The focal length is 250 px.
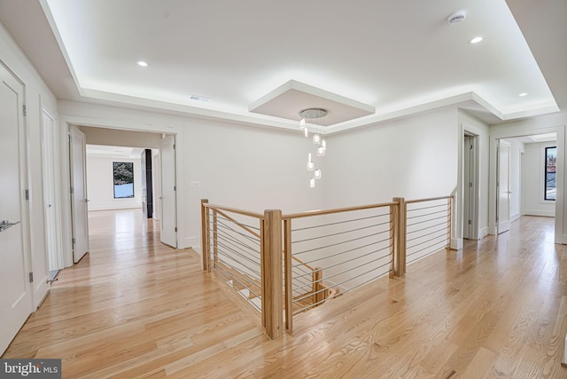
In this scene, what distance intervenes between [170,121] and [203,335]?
3534mm

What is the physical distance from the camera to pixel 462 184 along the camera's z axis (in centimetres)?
418

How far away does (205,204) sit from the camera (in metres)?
3.23

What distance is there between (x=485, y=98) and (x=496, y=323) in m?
3.78

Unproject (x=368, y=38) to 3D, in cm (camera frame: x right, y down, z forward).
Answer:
(86, -151, 249)

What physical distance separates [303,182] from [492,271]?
3.88 meters

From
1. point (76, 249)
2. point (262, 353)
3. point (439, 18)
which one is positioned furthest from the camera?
point (76, 249)

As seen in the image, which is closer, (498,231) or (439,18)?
(439,18)

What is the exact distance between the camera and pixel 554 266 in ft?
11.2

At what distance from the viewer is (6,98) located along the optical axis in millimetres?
1953

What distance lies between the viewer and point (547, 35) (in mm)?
2125

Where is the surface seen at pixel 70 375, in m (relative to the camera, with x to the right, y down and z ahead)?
(-1.36, 1.18, 1.58)

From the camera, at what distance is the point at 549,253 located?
4023 millimetres

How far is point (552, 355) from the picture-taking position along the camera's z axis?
1717 millimetres

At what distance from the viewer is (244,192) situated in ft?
16.9

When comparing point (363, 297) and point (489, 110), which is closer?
point (363, 297)

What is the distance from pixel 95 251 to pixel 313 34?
4844mm

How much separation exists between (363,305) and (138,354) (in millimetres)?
1921

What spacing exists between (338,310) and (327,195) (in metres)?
4.40

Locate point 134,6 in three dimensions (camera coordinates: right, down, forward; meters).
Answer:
(-1.22, -1.50, 2.04)

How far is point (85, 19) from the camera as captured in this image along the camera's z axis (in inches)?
86.1

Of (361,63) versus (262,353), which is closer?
(262,353)

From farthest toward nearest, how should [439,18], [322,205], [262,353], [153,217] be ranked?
1. [153,217]
2. [322,205]
3. [439,18]
4. [262,353]
